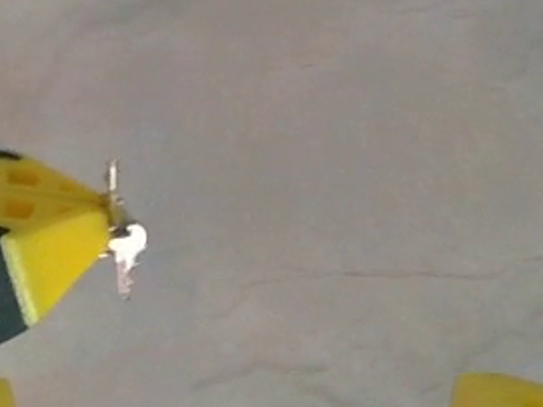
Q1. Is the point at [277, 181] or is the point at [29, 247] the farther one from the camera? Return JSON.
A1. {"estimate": "point at [277, 181]"}

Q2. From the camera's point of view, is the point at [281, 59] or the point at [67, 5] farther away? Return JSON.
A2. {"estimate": "point at [67, 5]"}

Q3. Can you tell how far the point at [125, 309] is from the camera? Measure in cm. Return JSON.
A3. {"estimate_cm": 43.8}

